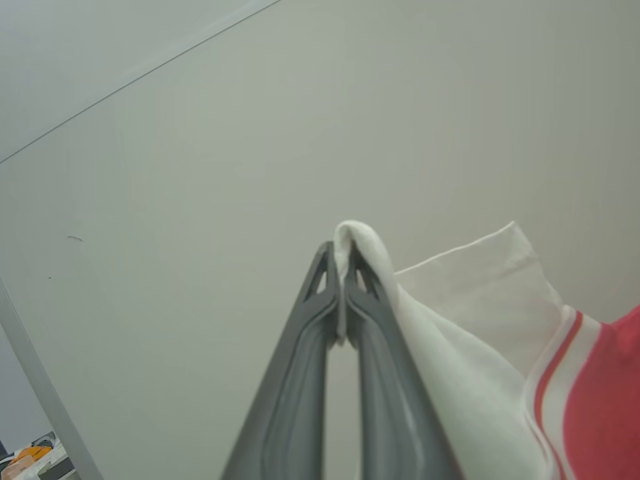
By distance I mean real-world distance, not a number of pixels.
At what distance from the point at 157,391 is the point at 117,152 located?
27.5cm

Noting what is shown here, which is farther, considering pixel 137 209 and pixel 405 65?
pixel 137 209

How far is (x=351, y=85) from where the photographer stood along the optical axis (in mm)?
325

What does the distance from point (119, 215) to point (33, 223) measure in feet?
0.377

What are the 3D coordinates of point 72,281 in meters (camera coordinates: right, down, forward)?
(-0.288, 0.048, 0.378)

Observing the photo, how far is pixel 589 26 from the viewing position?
0.331 metres

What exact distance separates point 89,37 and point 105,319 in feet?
1.054

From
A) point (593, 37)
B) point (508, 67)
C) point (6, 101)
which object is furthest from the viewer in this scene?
point (6, 101)

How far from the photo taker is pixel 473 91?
0.309 meters

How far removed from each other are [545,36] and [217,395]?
514 millimetres

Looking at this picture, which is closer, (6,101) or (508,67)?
(508,67)

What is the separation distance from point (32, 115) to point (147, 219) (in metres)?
0.191

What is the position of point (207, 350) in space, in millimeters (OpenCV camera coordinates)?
(-124, 121, 363)

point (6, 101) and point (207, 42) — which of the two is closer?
point (207, 42)

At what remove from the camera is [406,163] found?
0.323 meters

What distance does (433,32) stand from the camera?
1.017 ft

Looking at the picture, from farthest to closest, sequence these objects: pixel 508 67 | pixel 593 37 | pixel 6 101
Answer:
pixel 6 101 > pixel 593 37 > pixel 508 67

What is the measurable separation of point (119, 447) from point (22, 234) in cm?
27.8

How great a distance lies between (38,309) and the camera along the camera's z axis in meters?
0.385

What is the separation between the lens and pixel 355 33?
32.0 cm

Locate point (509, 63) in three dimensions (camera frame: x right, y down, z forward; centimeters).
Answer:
(18.6, -17.3, 30.3)

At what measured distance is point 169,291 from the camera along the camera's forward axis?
36.4 cm

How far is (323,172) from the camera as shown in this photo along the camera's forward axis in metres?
0.334
